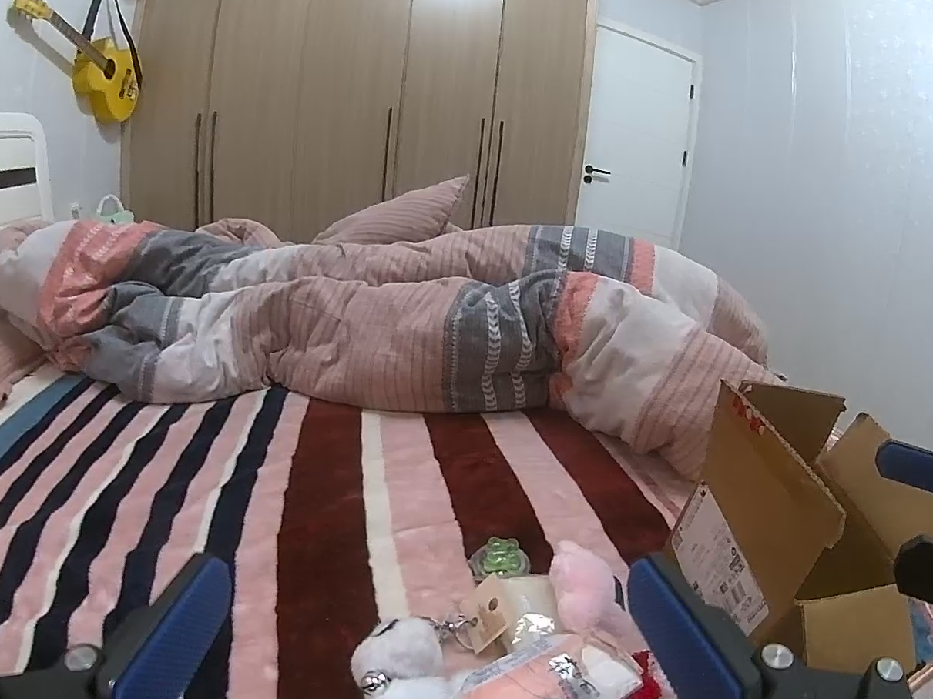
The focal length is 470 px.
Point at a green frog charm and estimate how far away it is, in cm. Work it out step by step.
Location: (498, 556)
Edges: (469, 561), (527, 554)
Apparent size = √((527 - 469)² + (561 - 554)²) = 58 px
Physical size ≈ 4.8 cm
Distance from the camera = focal length × physical size / apparent size = 470 × 4.8 / 58 = 38.9 cm
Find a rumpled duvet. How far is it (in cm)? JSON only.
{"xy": [394, 314], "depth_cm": 59.8}
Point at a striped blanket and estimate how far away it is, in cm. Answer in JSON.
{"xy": [124, 514], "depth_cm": 38.2}
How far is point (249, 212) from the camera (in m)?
1.88
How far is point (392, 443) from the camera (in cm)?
54.1
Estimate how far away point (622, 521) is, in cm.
42.5
